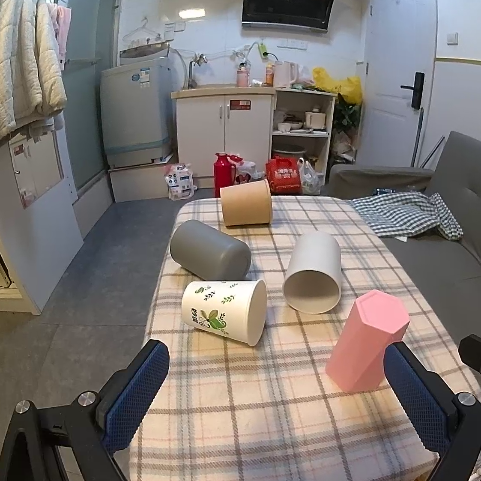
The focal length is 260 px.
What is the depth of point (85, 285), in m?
1.04
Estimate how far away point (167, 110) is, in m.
1.60
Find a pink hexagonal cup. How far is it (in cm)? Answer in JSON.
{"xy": [379, 318], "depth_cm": 20.6}
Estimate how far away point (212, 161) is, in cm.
185.0
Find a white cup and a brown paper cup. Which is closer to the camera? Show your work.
White cup: pixel (231, 308), depth: about 25.4 cm
Brown paper cup: pixel (246, 204), depth: about 45.0 cm
Depths: 25.4 < 45.0
Closer: white cup
